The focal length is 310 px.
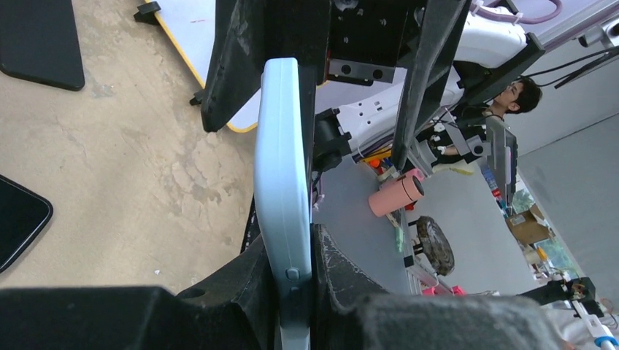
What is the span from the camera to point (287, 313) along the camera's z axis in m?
0.099

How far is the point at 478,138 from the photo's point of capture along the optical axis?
2.829 ft

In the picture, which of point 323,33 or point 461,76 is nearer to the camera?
point 323,33

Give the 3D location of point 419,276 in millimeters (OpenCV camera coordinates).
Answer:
(295, 277, 878)

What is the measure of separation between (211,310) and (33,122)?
0.374m

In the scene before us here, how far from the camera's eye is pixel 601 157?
2793 mm

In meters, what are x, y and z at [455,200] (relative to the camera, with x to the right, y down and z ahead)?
(1.309, 0.213, 2.904)

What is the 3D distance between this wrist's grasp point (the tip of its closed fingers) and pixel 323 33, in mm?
114

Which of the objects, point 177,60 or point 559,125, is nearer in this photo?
point 177,60

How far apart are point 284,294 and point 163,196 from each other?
1.088 feet

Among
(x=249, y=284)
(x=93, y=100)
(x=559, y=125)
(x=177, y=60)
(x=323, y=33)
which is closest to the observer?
(x=249, y=284)

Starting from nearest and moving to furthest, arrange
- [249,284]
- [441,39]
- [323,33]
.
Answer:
[249,284] → [441,39] → [323,33]

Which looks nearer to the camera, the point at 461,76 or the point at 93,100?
the point at 93,100

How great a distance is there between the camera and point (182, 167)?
0.421 m

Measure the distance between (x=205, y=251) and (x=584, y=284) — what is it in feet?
2.916

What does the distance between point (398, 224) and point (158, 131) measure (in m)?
0.715

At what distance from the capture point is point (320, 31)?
0.592ft

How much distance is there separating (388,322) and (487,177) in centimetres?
323.5

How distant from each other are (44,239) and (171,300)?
1.042ft

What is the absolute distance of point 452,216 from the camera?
2.848 meters

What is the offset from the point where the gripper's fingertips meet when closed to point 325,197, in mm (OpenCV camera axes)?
(31, 18, 527)

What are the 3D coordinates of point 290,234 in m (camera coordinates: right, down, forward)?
(-0.006, 0.014, 0.079)

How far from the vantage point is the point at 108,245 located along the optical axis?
30.5 cm

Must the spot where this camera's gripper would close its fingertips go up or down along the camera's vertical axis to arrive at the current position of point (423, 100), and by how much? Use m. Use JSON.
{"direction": "up", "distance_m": 0.069}

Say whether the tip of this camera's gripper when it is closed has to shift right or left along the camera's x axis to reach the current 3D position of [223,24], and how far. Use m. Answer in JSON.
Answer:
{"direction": "left", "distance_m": 0.035}

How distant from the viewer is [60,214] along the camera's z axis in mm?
285

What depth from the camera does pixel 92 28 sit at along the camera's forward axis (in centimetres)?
40.6
